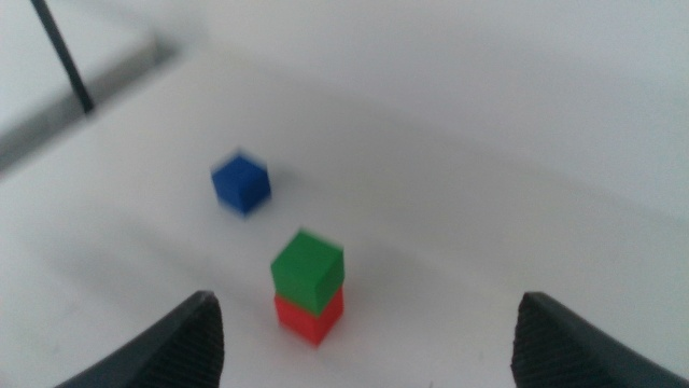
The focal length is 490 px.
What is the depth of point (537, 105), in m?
0.594
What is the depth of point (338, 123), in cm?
75.3
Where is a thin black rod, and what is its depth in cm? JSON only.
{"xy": [80, 91], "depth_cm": 76.9}
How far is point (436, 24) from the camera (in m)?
0.603
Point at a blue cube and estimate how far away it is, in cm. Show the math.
Location: (240, 177)
Endpoints: (227, 163), (257, 205)
Apparent span = sqrt((257 - 227)**2 + (205 - 163)**2) = 52 px
Real span ~ 6.5 cm
Distance = focal length * real span / apparent span = 490 * 6.5 / 52 = 61.2 cm
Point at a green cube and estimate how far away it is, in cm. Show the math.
Location: (307, 267)
Endpoints: (291, 300), (325, 241)
Apparent span = sqrt((325 - 291)**2 + (300 - 241)**2) = 68 px
Real span ~ 6.4 cm
Distance = focal length * real span / apparent span = 490 * 6.4 / 68 = 46.1 cm
